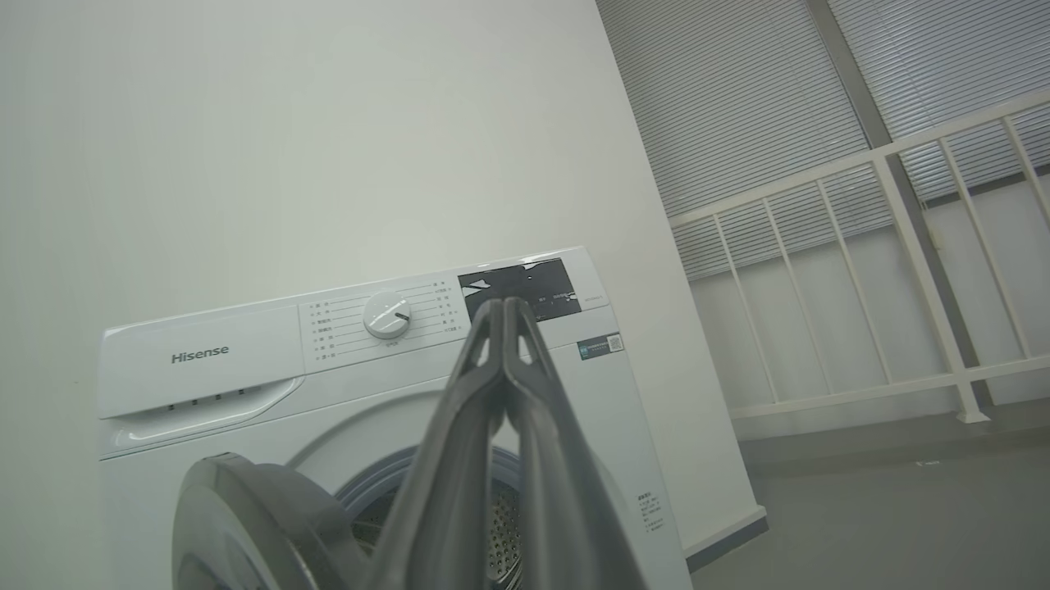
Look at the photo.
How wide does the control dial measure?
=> 5.6 centimeters
